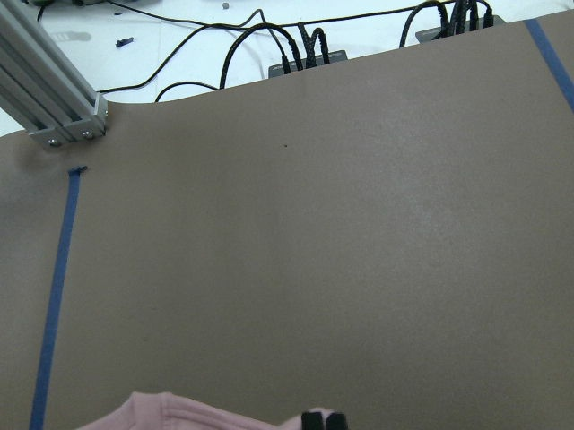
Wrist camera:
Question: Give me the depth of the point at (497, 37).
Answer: 343 millimeters

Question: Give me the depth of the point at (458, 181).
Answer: 290 millimeters

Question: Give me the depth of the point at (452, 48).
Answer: 346 millimeters

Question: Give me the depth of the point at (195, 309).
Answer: 282 millimeters

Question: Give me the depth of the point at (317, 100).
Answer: 347 millimeters

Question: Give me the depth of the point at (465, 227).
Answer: 273 millimeters

